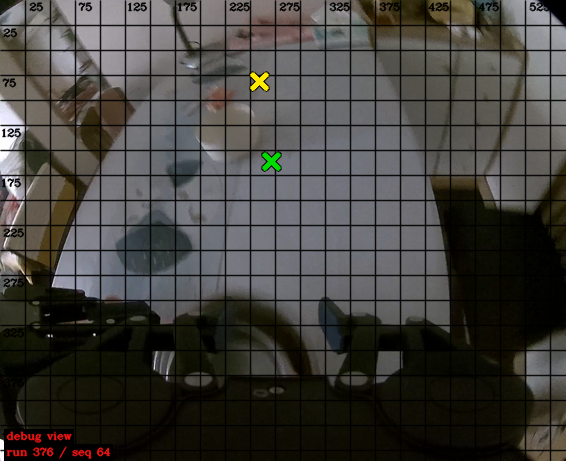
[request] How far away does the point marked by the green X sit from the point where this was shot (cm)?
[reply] roughly 41.5 cm
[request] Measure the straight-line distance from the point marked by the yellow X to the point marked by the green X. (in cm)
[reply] roughly 30.8 cm
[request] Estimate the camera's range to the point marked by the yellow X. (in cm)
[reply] roughly 56.5 cm
